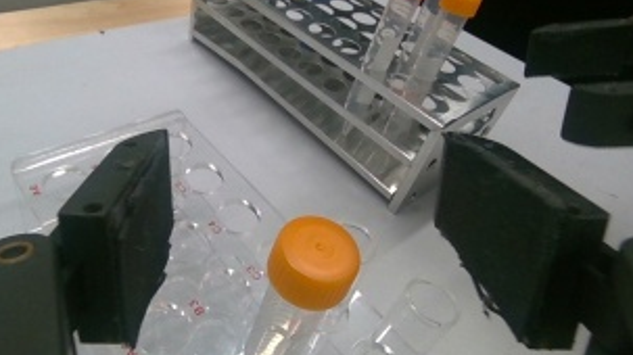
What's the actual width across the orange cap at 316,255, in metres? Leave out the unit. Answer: 0.020
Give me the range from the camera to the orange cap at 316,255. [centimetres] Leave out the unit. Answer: 10.5
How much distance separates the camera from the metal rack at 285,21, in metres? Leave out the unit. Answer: 0.314
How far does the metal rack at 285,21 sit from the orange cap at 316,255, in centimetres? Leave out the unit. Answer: 24.0
